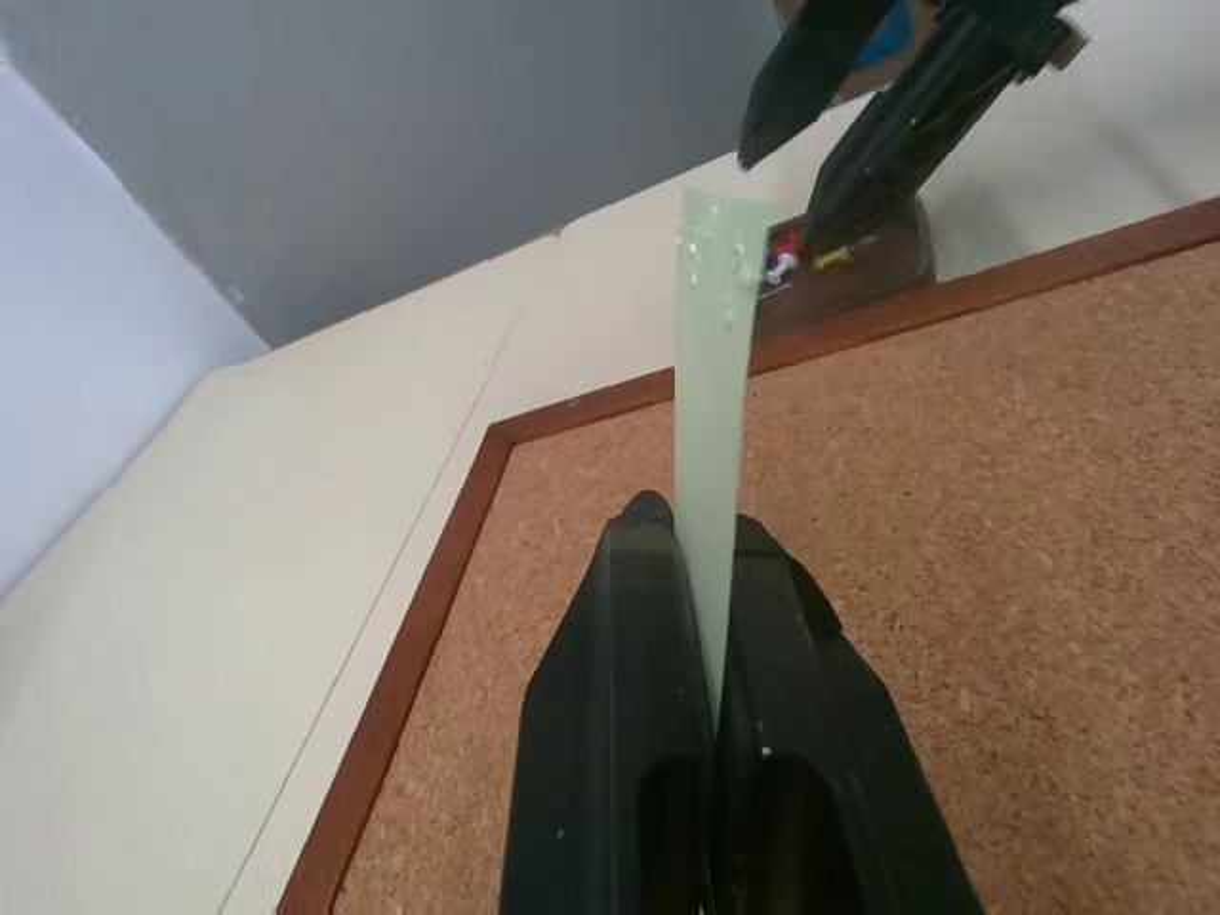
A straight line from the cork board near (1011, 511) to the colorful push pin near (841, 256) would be 145 millimetres long.
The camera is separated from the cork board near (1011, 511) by 169 millimetres.
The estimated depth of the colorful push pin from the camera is 283 millimetres.
